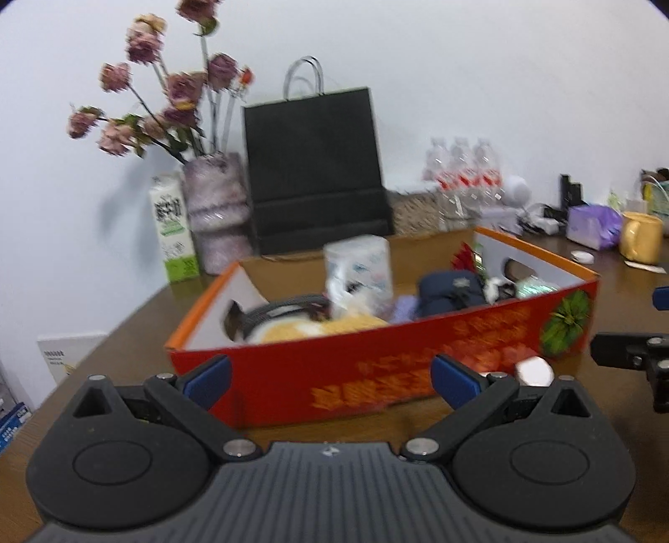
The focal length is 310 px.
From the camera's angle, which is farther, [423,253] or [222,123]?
[222,123]

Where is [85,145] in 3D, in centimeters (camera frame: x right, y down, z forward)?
(-68.5, -37.5, 60.6)

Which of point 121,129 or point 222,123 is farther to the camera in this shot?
point 222,123

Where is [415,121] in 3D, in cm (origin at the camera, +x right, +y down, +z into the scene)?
(19.5, -36.9, 64.6)

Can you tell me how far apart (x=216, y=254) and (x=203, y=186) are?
143mm

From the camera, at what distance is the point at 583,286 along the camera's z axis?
0.605ft

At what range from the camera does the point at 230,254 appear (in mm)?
614

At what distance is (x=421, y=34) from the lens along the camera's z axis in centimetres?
57.0

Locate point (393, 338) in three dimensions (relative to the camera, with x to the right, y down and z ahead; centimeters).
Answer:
(3.6, 3.5, 18.0)

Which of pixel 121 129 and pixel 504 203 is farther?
pixel 504 203

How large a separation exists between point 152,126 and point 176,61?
0.728 feet

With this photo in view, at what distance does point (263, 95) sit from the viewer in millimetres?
612

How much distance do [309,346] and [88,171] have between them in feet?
2.85

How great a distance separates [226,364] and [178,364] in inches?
2.65

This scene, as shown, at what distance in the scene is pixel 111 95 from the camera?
569 mm

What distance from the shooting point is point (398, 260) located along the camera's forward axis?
1.338 ft

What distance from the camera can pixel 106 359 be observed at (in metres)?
0.32

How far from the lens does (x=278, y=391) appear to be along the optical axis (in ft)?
0.62

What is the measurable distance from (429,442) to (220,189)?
0.59 meters

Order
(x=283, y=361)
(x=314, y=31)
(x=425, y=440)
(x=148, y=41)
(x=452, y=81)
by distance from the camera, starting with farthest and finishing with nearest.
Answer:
1. (x=452, y=81)
2. (x=314, y=31)
3. (x=148, y=41)
4. (x=283, y=361)
5. (x=425, y=440)

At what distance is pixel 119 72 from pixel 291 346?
0.62 meters

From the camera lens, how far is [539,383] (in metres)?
0.18

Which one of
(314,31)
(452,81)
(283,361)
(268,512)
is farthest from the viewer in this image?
(452,81)
